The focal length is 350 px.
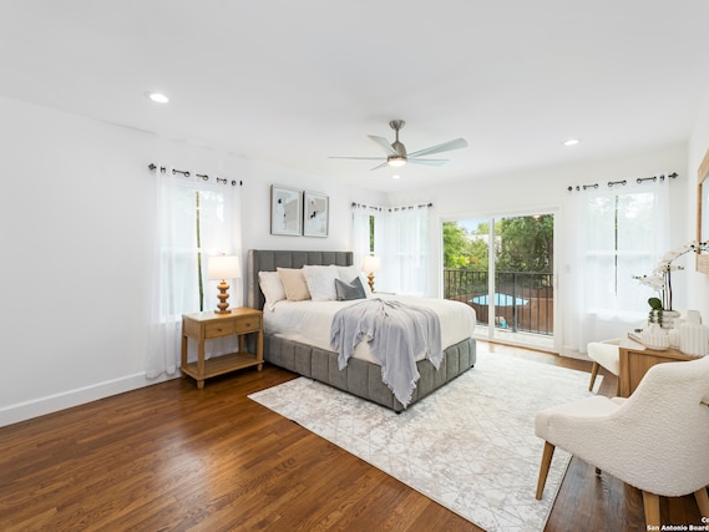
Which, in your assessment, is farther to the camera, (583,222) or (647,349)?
(583,222)

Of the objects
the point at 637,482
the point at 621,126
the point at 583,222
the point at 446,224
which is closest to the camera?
the point at 637,482

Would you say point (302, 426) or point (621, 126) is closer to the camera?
point (302, 426)

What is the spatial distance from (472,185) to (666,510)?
4.33 m

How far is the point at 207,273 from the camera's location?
3.83 meters

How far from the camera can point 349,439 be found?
247 centimetres

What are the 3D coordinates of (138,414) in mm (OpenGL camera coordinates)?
(-1783, -1228, -2858)

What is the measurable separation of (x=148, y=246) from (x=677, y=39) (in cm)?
425

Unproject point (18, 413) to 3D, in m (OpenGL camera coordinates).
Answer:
(-2.64, -1.15, -2.71)

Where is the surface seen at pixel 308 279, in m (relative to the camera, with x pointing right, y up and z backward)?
(-0.57, -0.17, -4.24)

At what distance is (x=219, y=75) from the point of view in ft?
7.72

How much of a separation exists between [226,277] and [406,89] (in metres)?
2.52

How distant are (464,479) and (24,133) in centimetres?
406

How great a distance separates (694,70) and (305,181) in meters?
3.98

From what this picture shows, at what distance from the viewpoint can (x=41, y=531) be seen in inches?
65.6

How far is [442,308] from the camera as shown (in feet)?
11.5

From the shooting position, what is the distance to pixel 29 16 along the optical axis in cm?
179

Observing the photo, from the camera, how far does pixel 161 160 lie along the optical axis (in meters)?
3.53

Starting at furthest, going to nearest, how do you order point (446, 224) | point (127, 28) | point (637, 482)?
1. point (446, 224)
2. point (127, 28)
3. point (637, 482)

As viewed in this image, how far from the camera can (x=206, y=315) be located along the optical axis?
357 centimetres

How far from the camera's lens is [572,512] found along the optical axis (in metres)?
1.78

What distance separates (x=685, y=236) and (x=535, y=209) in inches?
61.3

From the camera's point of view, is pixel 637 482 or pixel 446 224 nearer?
pixel 637 482
